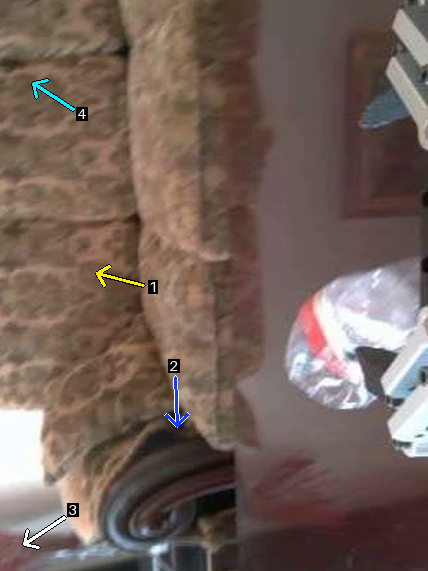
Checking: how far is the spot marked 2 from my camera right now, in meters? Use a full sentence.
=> From the lens, the spot marked 2 is about 1.29 m away.
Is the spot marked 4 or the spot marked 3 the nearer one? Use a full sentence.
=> From the camera's viewpoint, the closer of the spot marked 4 and the spot marked 3 is the spot marked 4.
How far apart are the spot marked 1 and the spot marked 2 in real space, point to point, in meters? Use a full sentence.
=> The distance of the spot marked 1 from the spot marked 2 is about 0.57 m.
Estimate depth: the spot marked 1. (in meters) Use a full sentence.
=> From the viewpoint of this photo, the spot marked 1 is 1.57 m away.
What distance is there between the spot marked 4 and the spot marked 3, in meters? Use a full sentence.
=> The spot marked 3 lies at a distance from the spot marked 4 of about 1.95 m.
